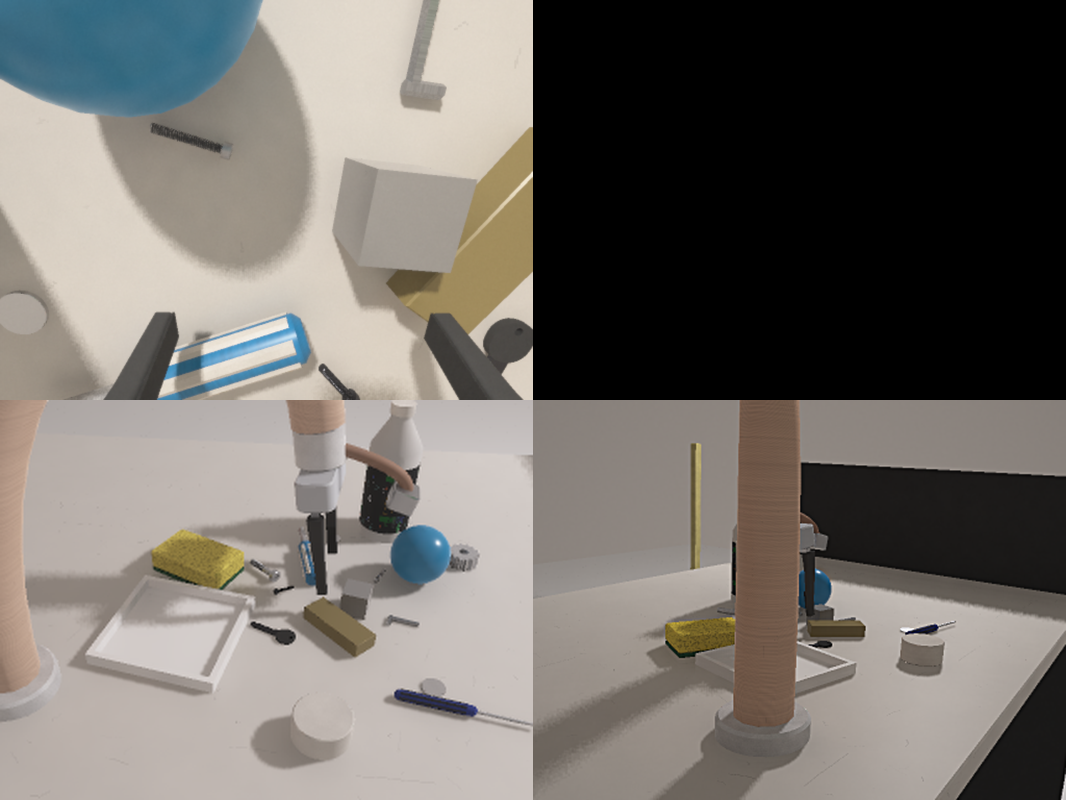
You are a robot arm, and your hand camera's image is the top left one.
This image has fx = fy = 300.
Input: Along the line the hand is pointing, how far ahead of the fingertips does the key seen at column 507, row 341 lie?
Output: Approximately 2.2 cm.
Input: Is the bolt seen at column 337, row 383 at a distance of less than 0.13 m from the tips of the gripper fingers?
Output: Yes
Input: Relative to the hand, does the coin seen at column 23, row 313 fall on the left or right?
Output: My answer: left.
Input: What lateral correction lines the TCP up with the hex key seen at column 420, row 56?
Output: Probably 4.0 cm right.
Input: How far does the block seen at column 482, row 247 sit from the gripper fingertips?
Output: About 7.1 cm.
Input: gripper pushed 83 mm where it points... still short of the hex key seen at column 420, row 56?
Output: No
